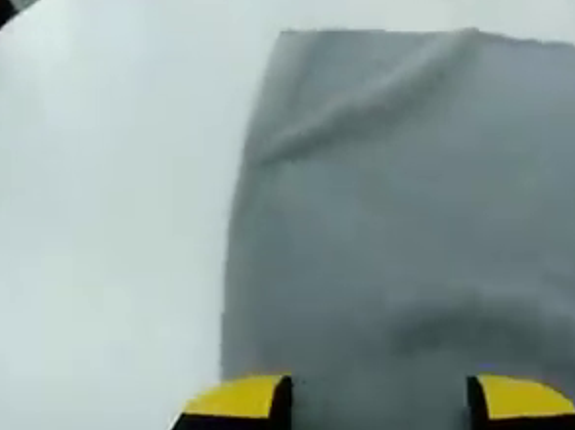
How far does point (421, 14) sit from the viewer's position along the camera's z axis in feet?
1.200

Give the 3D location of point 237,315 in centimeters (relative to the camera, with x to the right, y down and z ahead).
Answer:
(-2.0, 3.8, 15.5)

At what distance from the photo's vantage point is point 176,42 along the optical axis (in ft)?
1.118

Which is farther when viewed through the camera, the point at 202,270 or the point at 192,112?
the point at 192,112

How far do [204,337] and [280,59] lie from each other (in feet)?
0.726

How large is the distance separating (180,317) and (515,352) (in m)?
0.129

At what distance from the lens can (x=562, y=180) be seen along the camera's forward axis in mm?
192

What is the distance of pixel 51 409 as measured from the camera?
129 millimetres

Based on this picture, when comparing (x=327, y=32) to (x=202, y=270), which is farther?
(x=327, y=32)

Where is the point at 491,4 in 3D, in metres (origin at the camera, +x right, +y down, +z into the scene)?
(0.233, -0.254, 0.405)

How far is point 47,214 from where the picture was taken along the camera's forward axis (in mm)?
201

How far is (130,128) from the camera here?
0.249m

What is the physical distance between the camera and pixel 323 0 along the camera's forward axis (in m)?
0.397

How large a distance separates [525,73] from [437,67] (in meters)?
0.078

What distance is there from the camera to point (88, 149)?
0.238 meters

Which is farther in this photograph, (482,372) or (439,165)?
(439,165)

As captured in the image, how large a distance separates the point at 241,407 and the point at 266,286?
2.88 inches

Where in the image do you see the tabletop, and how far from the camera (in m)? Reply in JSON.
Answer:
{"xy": [61, 258], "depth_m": 0.179}
